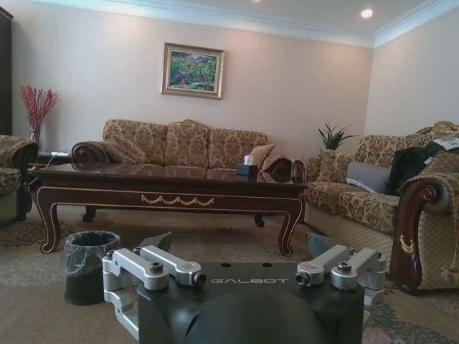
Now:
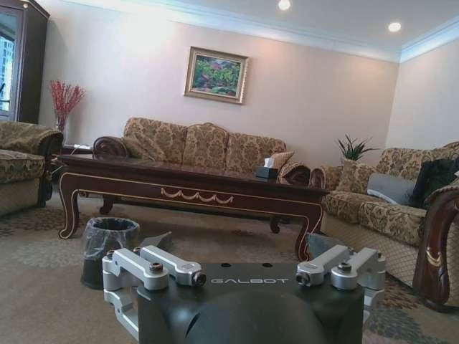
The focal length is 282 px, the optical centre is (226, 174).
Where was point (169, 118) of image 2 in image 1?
[148, 118]
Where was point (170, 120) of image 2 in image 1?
[149, 119]
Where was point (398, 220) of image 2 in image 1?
[373, 210]
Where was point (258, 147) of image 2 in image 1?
[239, 141]
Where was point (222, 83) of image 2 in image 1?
[200, 78]
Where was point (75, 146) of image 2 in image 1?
[53, 154]
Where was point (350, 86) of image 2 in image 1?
[327, 74]
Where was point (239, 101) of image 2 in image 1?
[217, 96]
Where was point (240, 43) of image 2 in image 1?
[215, 36]
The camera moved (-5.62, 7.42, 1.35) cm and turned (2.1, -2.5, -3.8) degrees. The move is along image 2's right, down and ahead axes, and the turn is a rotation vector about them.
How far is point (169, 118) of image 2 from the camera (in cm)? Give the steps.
In image 1: (148, 118)
Lens distortion: small
Corrected for the turn = (148, 118) rotated by (-2.1, 2.5, 3.8) degrees = (165, 125)
Parallax in y = 125 - 118 = 7 px, too small to triangulate
Estimated depth ~ 374.1 cm
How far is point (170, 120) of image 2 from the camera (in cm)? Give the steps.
In image 1: (149, 119)
Lens distortion: small
Corrected for the turn = (149, 119) rotated by (-2.1, 2.5, 3.8) degrees = (166, 126)
Parallax in y = 126 - 120 = 6 px, too small to triangulate
Estimated depth ~ 374.4 cm
